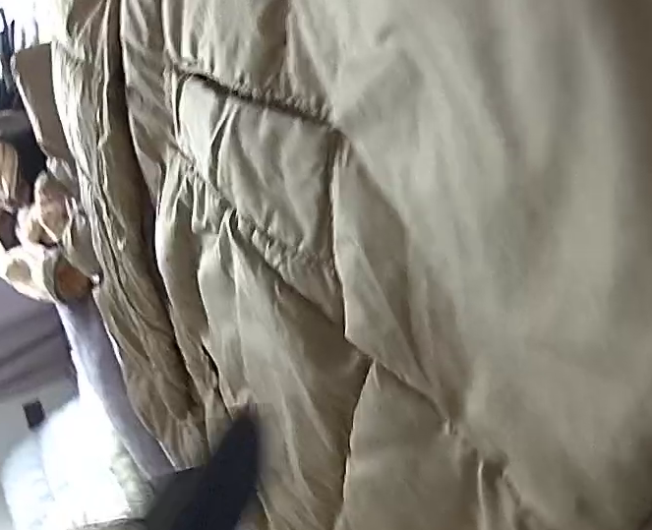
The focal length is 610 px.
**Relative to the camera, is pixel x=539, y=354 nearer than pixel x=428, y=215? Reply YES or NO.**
YES

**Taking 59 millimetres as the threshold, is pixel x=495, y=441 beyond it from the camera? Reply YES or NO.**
YES

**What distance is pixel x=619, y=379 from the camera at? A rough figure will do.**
About 68 millimetres from the camera.

